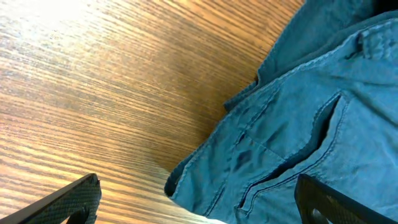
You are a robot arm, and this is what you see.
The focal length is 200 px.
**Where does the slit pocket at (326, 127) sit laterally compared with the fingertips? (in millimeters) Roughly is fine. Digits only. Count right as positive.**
+124

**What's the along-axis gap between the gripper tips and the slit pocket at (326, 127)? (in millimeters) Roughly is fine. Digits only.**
97

